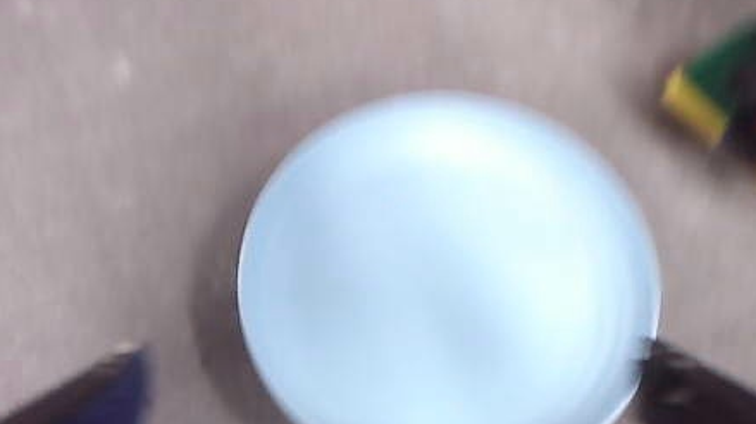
Question: Could you work out how far sideways the hand needs to shift to line up with the sponge, in meters? Use signs: + is right.
Answer: 0.16

